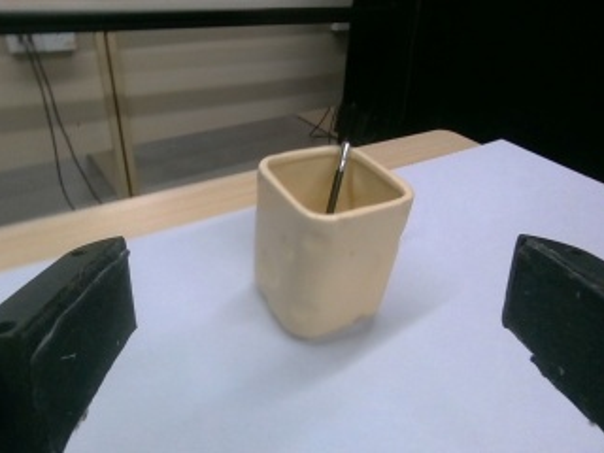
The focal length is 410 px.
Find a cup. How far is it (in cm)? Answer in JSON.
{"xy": [323, 261], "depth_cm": 24.2}
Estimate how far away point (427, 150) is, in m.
0.61
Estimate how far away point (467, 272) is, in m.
0.36
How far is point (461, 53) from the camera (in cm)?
123.5
